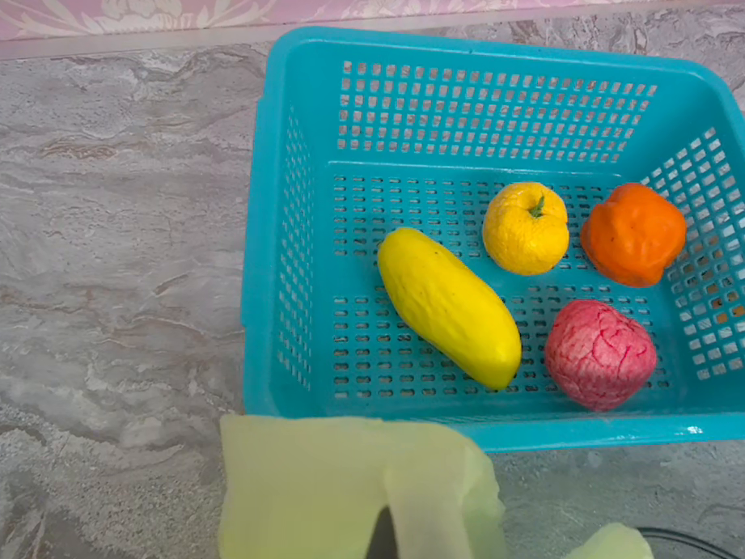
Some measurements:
Would recording the width of the long yellow fruit seen at [446, 307] in place of the width of the teal basket seen at [481, 48] underestimate or overestimate the true width of the teal basket seen at [481, 48]?
A. overestimate B. underestimate
B
For a close-range photo scan at the same distance, which of the long yellow fruit seen at [446, 307] or the teal basket seen at [481, 48] would take fewer shots to cover completely?
A. the teal basket B. the long yellow fruit
B
